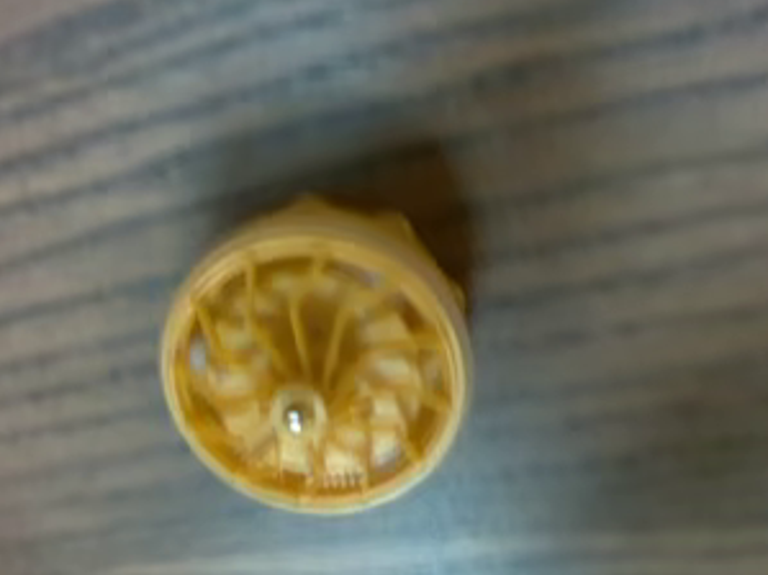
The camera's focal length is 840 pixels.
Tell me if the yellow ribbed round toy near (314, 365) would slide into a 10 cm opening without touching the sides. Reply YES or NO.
YES.

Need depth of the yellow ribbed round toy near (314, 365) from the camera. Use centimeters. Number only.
12.8

